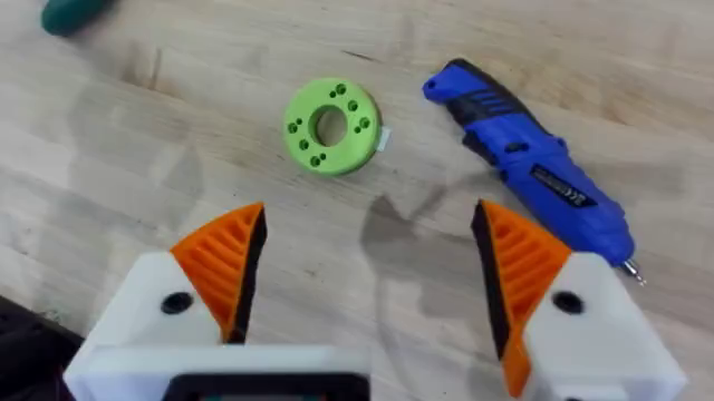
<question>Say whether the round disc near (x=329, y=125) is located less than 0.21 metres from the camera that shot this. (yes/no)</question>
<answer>no</answer>
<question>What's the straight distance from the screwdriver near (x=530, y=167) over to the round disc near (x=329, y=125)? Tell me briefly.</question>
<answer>Somewhere around 0.183 metres.</answer>
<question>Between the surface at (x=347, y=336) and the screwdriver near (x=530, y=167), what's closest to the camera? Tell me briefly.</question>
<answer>I'd say the screwdriver near (x=530, y=167).</answer>
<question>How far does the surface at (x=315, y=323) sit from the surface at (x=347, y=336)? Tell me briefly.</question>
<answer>Roughly 0.034 metres.</answer>
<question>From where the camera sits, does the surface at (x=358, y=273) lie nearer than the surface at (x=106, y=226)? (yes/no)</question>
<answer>yes</answer>
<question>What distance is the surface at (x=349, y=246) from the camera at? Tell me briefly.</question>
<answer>0.387 metres or so.</answer>
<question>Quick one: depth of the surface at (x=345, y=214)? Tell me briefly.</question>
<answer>0.388 metres or so.</answer>
